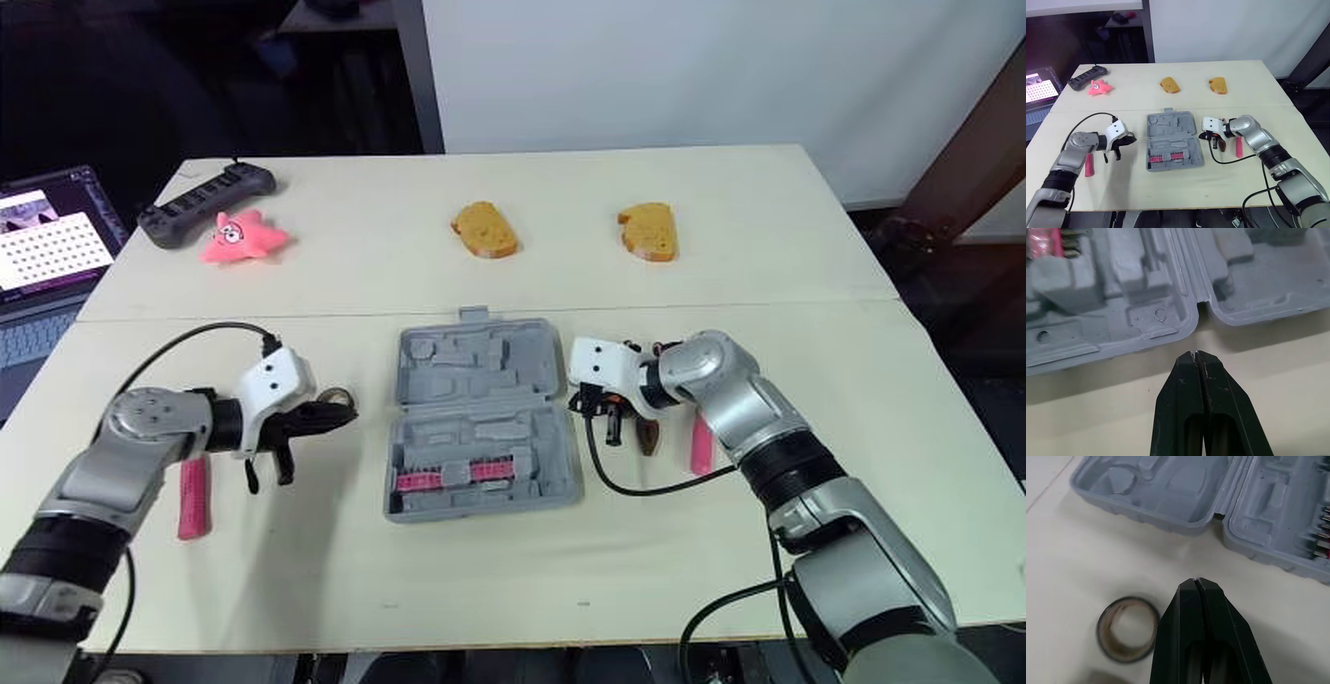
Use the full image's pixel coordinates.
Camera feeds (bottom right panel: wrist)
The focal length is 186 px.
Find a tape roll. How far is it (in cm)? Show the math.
Pixel: (1127, 627)
Opposite edges: (1120, 662), (1133, 596)
Apparent size = √((1133 - 1120)² + (662 - 596)²) = 67 px
Actual size ≈ 4.4 cm
Depth = focal length × actual size / apparent size = 186 × 4.4 / 67 = 12.2 cm
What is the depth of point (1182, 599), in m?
0.07
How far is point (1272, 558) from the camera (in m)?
0.12
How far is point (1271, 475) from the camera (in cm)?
15.1
